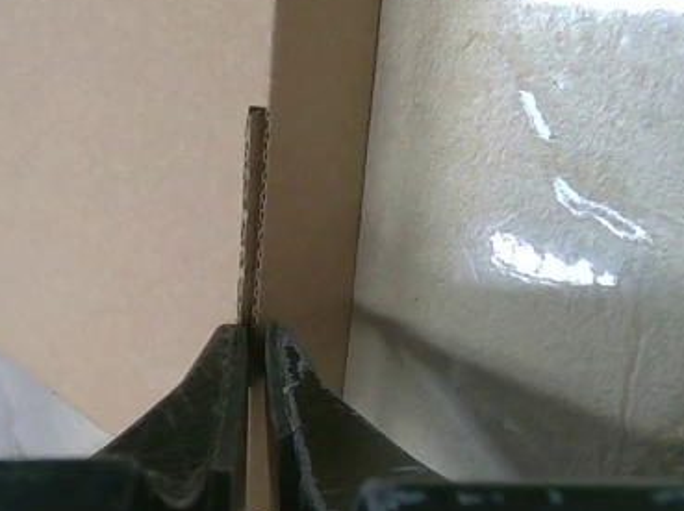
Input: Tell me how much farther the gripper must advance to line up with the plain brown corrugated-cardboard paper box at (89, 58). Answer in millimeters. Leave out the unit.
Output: 61
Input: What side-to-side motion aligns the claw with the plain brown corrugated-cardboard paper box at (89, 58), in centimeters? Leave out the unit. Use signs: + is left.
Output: 4.0
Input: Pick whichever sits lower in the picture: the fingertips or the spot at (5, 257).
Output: the fingertips
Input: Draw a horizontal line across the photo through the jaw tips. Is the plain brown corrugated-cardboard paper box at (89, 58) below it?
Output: no
